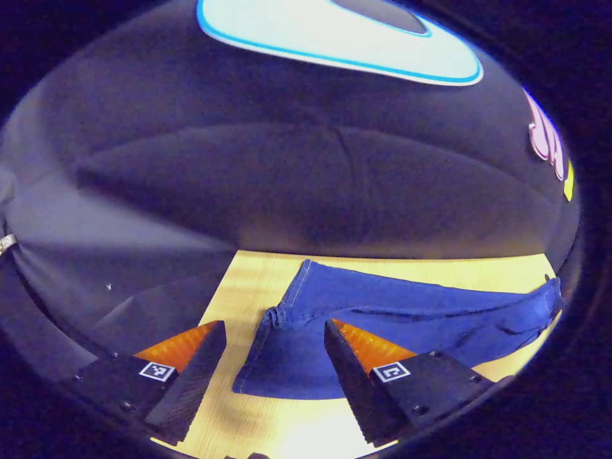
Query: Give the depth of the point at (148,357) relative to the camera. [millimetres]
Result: Roughly 62 mm
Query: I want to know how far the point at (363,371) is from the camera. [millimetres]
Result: Roughly 75 mm
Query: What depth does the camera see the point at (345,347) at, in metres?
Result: Roughly 0.107 m
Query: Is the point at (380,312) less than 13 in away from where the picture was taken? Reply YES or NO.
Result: YES
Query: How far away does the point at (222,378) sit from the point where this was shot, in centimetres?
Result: Roughly 17.3 cm
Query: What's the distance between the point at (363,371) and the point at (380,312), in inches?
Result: Roughly 8.4 in
